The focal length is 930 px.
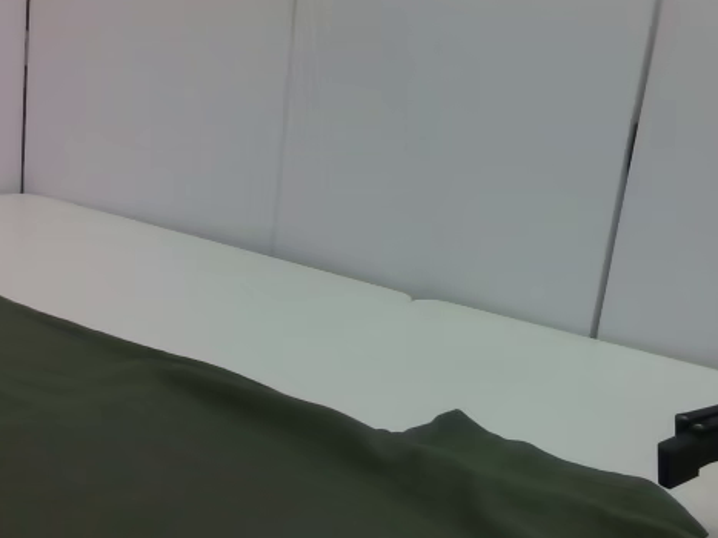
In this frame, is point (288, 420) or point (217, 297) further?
point (217, 297)

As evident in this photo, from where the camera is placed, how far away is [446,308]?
888mm

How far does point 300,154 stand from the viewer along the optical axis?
975 millimetres

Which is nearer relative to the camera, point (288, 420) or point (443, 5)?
point (288, 420)

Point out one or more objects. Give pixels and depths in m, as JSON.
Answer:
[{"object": "shirt", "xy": [120, 497], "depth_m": 0.440}]

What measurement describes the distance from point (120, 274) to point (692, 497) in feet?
1.740

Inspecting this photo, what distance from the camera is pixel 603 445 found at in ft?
1.927

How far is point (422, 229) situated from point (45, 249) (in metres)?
0.360

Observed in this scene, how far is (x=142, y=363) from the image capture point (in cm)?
61.4

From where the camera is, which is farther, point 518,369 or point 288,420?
point 518,369

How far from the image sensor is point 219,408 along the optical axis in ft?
1.838

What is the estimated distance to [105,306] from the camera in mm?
740

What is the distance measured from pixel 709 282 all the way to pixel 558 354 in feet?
0.475

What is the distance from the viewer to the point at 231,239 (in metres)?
1.033

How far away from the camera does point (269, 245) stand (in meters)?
1.010

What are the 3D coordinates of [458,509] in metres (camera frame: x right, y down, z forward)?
(0.050, 0.120, 0.463)

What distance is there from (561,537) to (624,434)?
182 mm

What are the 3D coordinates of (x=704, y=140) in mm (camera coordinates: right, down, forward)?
(287, -106, 784)
